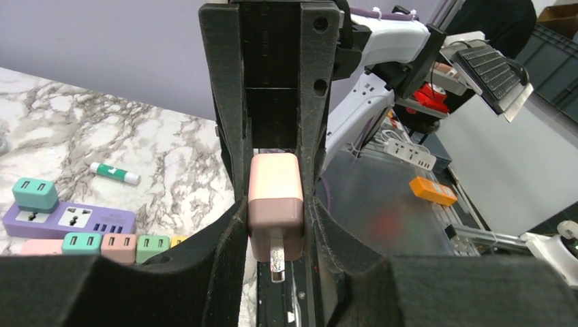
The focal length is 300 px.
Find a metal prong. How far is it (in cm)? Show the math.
Position in the image: (276, 261)
Edges: (277, 238), (277, 282)
Size in pixels = 282 − 238 = 44 px
Actual size ≈ 2.0 cm
Distance from the camera = focal length × actual size / size in pixels = 300 × 2.0 / 44 = 13.6 cm
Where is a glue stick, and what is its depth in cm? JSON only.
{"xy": [114, 174], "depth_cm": 52.4}
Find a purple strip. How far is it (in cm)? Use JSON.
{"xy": [62, 219], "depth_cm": 42.2}
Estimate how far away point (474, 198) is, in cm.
239.3
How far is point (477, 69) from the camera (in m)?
0.58
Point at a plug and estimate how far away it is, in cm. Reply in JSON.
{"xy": [275, 200], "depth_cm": 13.7}
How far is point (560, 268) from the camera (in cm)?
75.6
